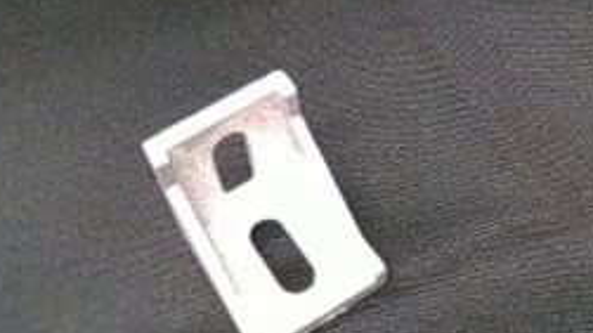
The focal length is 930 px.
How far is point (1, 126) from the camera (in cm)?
25.9
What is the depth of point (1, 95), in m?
0.27
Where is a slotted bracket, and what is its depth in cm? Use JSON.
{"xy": [258, 213], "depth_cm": 22.5}
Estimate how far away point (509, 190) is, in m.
0.23
